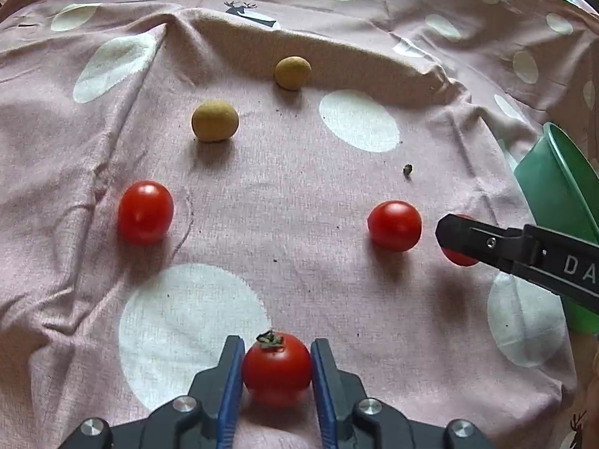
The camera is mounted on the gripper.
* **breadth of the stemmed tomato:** 2.6 centimetres
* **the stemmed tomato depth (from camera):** 10.4 centimetres
